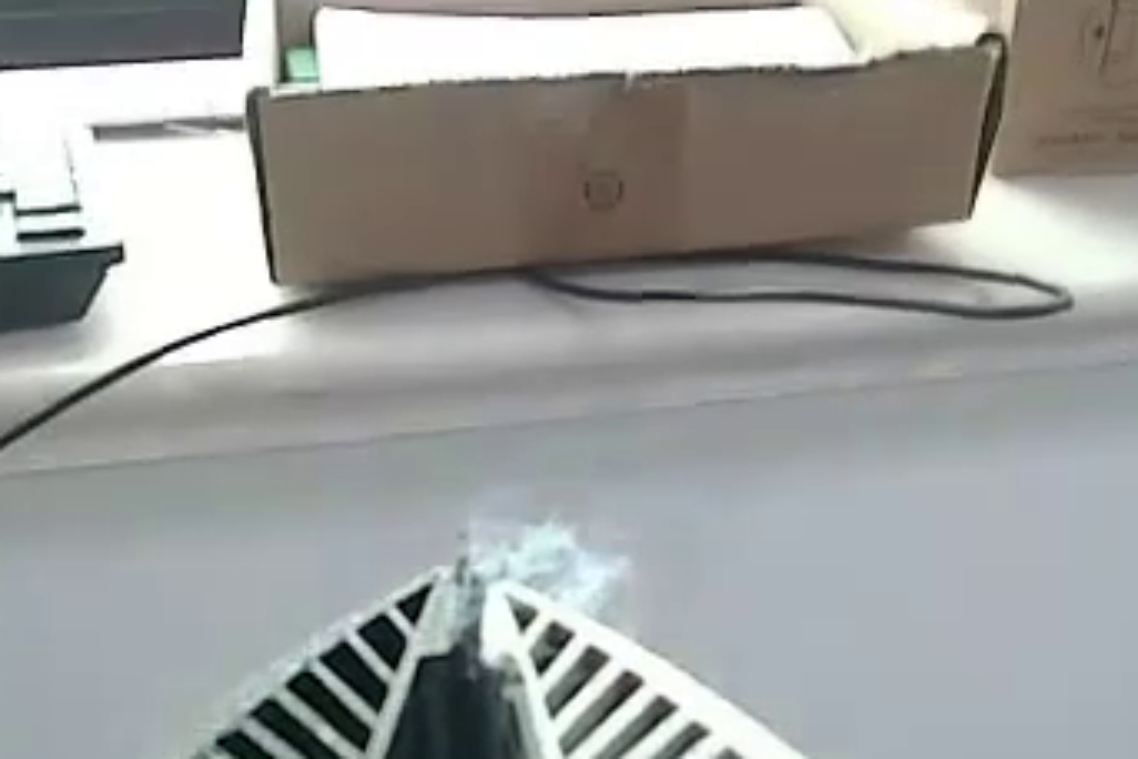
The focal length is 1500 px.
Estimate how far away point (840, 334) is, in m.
0.39
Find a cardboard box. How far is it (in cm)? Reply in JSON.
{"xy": [590, 164], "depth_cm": 36.9}
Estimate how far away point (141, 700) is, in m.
0.41
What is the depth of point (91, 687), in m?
0.41
